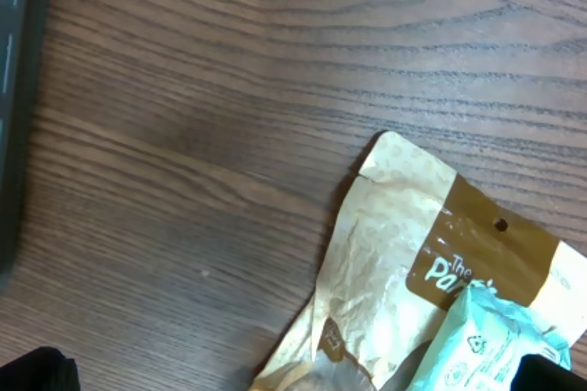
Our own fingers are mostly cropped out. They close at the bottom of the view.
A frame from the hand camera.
the brown bag located at (x=400, y=261) lateral offset from the fingertips	Right 54 mm
viewer distance to the brown bag located at (x=400, y=261)	218 mm
